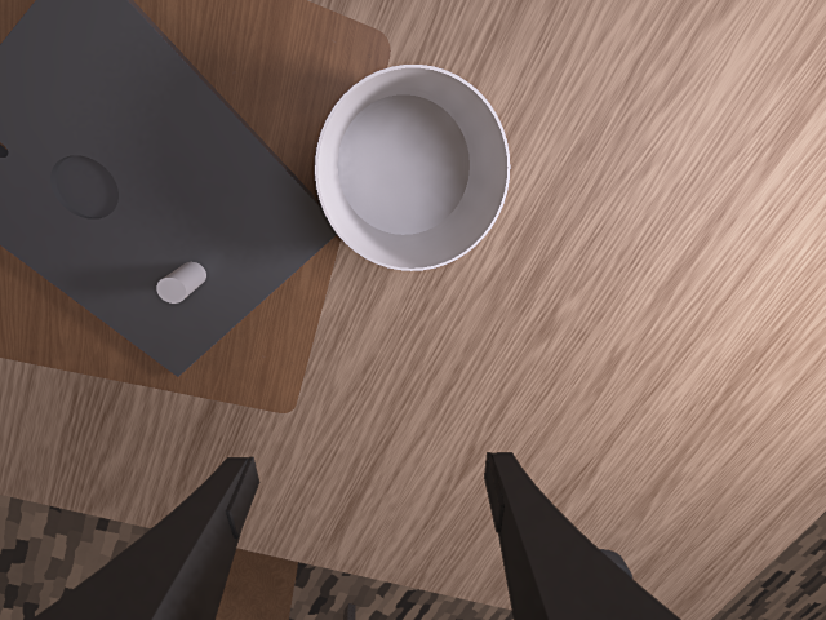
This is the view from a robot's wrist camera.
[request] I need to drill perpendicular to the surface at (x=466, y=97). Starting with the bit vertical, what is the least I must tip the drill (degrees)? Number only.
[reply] 85
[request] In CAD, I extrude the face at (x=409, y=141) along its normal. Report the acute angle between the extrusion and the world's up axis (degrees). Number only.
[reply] 0
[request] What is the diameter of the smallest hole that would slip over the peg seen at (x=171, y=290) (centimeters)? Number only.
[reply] 1.8
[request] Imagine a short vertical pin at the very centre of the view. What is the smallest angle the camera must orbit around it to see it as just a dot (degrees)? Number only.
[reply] 23
